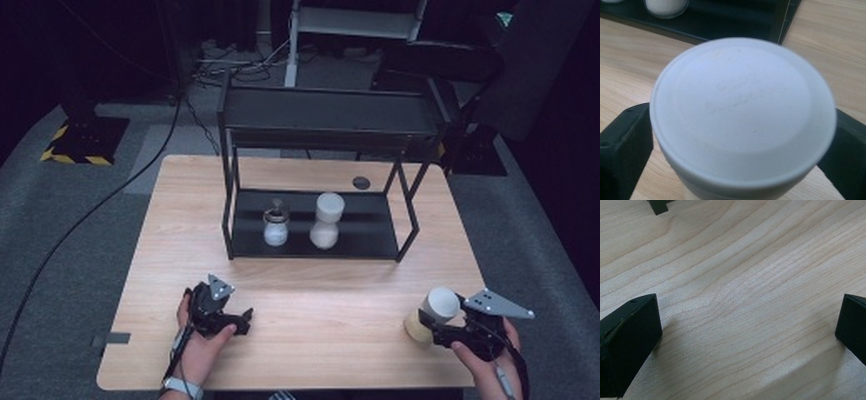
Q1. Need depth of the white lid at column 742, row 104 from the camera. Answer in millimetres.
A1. ~71 millimeters.

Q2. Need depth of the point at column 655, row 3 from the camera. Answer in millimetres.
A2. ~281 millimeters.

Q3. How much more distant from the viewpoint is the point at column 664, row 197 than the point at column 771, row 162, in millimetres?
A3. ~105 millimeters.

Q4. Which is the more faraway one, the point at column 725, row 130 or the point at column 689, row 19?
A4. The point at column 689, row 19.

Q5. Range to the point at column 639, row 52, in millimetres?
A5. ~276 millimeters.

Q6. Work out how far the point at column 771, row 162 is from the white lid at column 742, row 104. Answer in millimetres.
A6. ~20 millimeters.

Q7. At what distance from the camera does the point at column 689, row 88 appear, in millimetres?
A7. ~87 millimeters.

